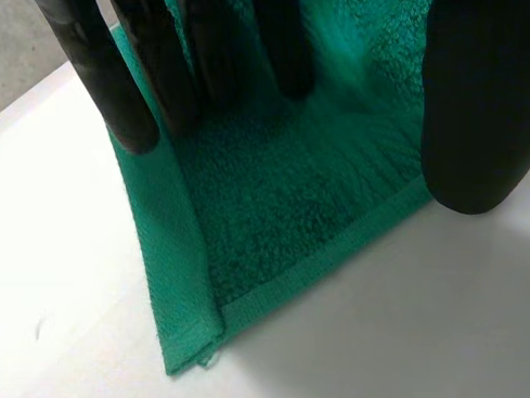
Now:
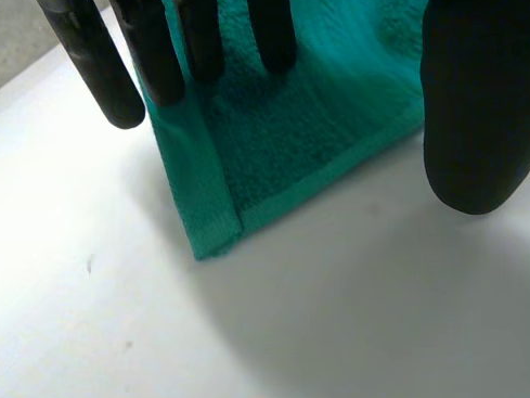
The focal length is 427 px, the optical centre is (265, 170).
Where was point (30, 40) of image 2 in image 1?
[16, 75]
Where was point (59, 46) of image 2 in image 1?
[44, 80]
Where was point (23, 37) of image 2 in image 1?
[8, 72]
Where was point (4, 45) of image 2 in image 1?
out of view
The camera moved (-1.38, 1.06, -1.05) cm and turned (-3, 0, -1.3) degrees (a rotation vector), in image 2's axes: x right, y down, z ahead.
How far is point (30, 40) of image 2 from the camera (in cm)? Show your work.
Same point in image 1: (16, 75)
Lens distortion: small
Without the rotation = (16, 75) rotated by (3, 0, 1.3) degrees = (15, 45)
Parallax in x = 15 - 30 = -15 px
Pixels from centre = 15 - 265 = -250 px
Depth = (focal length × move right - pixels from centre × move ahead) / parallax = (427 × (-1.38) - (-250) × (-1.05)) / (-15) = (-589.26 - 262.5) / (-15) = -851.76 / (-15) = 56.8 cm
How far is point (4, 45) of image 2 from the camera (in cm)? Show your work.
Same point in image 1: out of view, so can't triangulate
Estimated depth ≈ 56.0 cm
